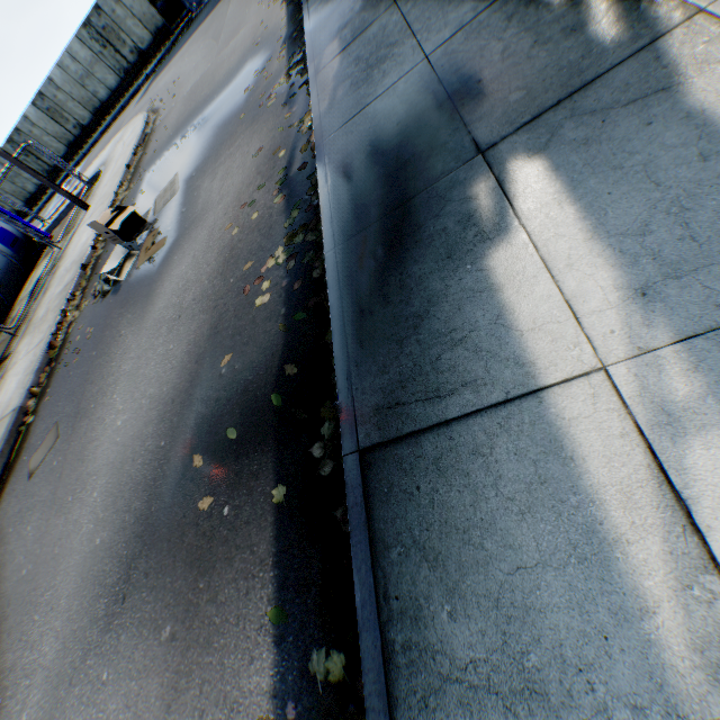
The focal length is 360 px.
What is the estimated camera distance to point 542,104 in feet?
8.19

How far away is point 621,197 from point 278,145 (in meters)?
5.09

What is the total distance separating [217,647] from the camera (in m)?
2.42

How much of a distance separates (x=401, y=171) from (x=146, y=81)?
1093 inches

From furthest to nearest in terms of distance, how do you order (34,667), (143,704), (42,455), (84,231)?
(84,231) > (42,455) > (34,667) > (143,704)

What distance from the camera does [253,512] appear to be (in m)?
2.74

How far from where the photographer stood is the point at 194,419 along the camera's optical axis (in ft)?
12.3

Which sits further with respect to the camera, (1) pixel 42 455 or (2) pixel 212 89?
(2) pixel 212 89

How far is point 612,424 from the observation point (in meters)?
1.52

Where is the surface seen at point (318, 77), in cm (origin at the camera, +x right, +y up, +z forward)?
(-59, 406, 517)

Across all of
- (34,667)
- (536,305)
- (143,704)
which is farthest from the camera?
(34,667)

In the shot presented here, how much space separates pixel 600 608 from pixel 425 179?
284 cm

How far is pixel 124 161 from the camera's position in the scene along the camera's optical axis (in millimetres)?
12609

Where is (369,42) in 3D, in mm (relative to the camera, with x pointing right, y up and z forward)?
(124, 4107, 4652)

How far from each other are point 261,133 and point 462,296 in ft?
19.0

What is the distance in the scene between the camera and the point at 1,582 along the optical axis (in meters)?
4.75

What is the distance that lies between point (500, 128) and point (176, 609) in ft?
14.3

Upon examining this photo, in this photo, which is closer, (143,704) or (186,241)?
(143,704)

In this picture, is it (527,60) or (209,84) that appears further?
(209,84)

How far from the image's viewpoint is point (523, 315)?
194 cm

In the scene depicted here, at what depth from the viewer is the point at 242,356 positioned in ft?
12.2

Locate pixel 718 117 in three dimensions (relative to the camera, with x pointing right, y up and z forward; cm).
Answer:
(178, 121, 179)

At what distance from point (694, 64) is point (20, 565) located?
7982 millimetres
